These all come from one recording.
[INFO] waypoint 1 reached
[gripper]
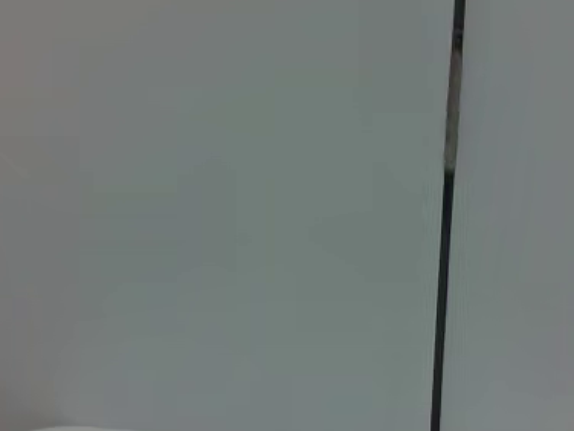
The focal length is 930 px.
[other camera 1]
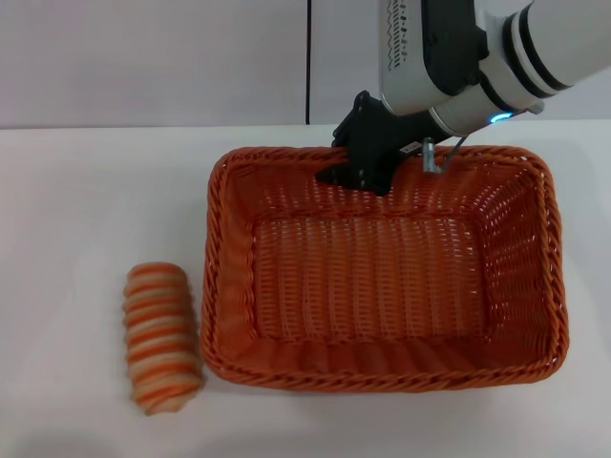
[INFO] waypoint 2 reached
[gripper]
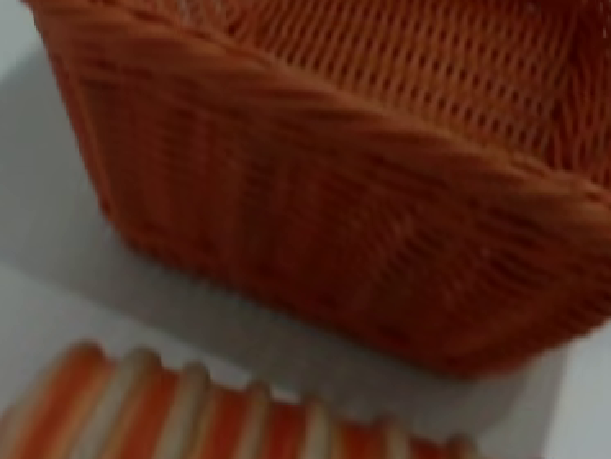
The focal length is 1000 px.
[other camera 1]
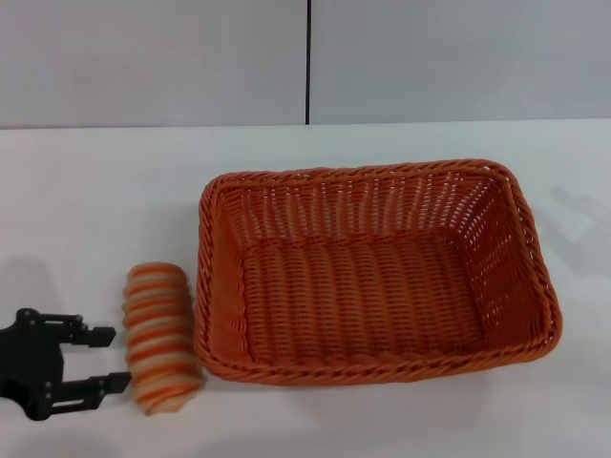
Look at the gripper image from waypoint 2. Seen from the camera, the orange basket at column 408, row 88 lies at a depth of 43.2 cm.
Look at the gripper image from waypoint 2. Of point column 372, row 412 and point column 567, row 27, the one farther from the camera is point column 567, row 27.
